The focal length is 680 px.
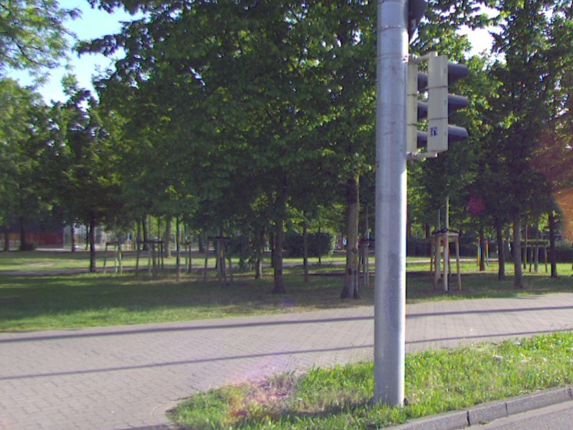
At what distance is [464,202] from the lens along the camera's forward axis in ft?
93.6

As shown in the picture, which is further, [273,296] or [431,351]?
[273,296]

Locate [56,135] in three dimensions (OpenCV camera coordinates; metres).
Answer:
(-9.21, -3.06, 29.33)

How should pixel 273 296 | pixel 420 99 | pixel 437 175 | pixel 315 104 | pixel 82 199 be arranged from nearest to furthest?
pixel 420 99 → pixel 315 104 → pixel 273 296 → pixel 437 175 → pixel 82 199

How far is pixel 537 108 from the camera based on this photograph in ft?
58.4

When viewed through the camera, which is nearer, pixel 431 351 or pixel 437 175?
pixel 431 351

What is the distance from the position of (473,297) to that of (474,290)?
171cm

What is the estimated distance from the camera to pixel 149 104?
1487 cm

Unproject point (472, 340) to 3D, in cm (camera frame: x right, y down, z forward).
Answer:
(244, 159, 863)

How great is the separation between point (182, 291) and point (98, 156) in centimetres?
1148

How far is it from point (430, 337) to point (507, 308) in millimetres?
3784

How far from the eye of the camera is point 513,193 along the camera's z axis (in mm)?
16736

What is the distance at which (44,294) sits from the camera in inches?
644

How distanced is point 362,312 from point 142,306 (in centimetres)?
407

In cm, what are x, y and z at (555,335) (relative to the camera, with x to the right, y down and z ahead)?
(377, 162, 905)

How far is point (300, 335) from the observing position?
9.19 meters

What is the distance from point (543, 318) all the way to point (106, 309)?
24.5 ft

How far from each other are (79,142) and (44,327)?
885 inches

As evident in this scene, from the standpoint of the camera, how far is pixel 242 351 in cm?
819

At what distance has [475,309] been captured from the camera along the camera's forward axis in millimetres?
11991

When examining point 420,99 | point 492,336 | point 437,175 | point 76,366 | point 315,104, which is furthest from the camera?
point 437,175

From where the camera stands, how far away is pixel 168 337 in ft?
30.1

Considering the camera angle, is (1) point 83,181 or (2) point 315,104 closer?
(2) point 315,104
